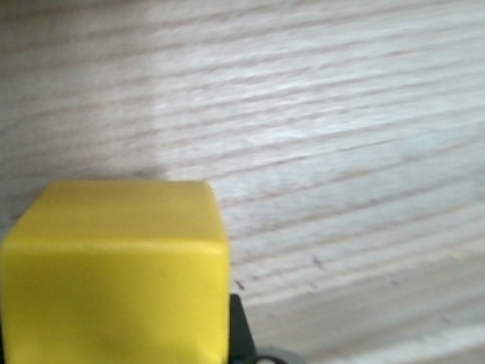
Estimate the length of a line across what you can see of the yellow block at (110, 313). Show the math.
Real span ≈ 5.0 cm
Opposite edges: (2, 313), (227, 313)
Span in pixels = 227 - 2 = 225 px
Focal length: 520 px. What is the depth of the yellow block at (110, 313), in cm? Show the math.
Distance = focal length · real span / span in pixels = 520 · 5.0 / 225 = 11.6 cm
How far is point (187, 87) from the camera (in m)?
0.189
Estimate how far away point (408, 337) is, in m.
0.200
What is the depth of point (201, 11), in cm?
18.7
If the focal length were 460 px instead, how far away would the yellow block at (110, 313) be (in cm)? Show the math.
Distance = focal length · real span / span in pixels = 460 · 5.0 / 225 = 10.2 cm
